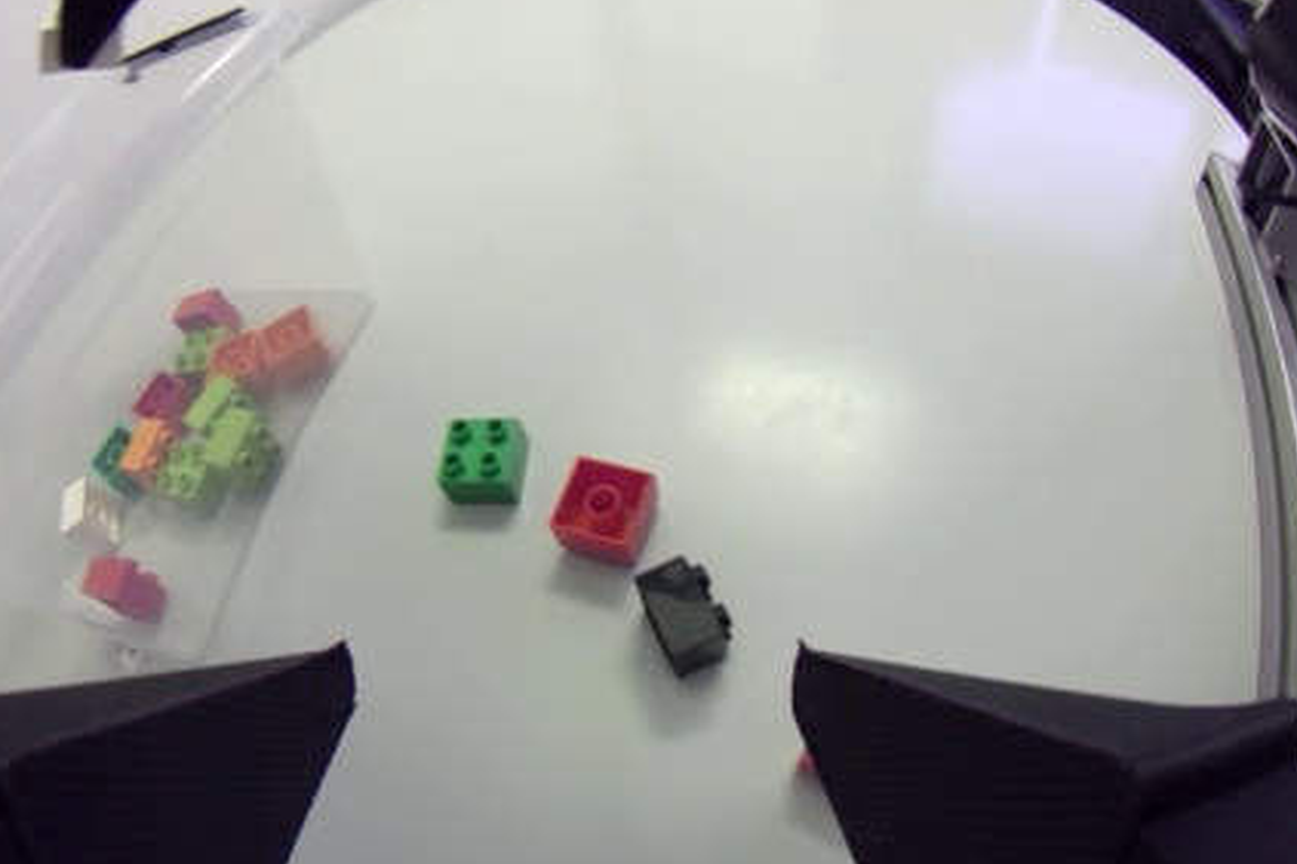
Measure the width of the green brick from the image.
Answer: 3.6 cm.
